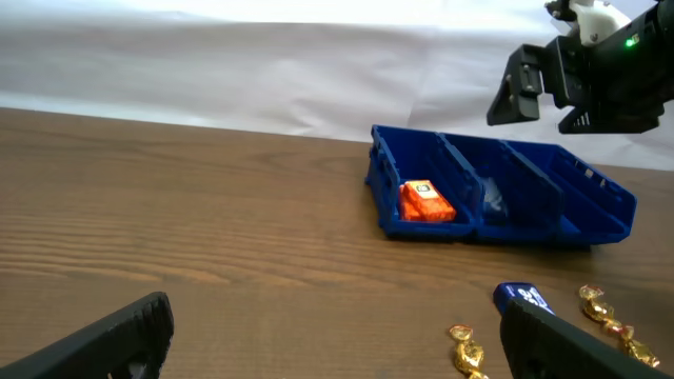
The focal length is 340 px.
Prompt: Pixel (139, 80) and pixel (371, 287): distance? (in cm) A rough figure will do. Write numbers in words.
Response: Fifty centimetres.

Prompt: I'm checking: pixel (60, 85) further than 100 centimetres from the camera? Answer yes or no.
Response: No.

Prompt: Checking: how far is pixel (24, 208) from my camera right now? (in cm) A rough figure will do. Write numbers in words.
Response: Thirty-six centimetres.

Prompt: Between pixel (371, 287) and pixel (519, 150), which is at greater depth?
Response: Pixel (519, 150).

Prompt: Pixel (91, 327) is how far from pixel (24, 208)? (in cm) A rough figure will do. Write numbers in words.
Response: Forty centimetres.

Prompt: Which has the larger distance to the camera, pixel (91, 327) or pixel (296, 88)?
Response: Pixel (296, 88).

